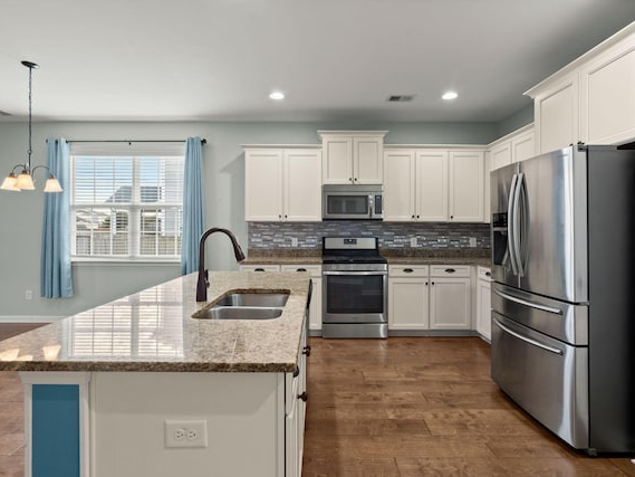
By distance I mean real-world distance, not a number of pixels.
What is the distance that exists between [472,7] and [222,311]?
2.43m

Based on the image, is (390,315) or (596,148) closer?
(596,148)

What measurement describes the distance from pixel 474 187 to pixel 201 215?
3385mm

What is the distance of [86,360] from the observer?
1.05 m

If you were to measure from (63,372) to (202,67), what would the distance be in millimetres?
3050

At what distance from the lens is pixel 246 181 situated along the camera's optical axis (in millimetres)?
4711

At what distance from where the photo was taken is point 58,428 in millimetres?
1091

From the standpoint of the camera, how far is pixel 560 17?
2673mm

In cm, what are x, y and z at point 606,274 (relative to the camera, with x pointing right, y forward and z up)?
(157, 219, -19)

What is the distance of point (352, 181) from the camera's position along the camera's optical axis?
4.68m

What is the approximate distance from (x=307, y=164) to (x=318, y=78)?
1.21m

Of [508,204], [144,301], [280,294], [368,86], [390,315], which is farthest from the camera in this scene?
[390,315]

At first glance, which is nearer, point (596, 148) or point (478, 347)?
point (596, 148)

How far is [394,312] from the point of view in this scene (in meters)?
4.63

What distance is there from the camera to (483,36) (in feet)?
9.65

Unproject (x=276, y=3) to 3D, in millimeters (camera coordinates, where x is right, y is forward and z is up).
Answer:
(-263, 2510, 1488)

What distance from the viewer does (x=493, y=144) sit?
4645 millimetres

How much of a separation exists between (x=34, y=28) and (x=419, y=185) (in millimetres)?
3955

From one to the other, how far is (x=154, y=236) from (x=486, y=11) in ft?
14.4

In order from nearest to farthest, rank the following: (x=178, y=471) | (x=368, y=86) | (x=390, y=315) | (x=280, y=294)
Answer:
1. (x=178, y=471)
2. (x=280, y=294)
3. (x=368, y=86)
4. (x=390, y=315)

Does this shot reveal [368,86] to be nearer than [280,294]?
No

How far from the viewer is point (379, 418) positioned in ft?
8.51

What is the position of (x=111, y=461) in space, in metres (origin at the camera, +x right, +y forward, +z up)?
(-0.58, 1.10, -0.63)
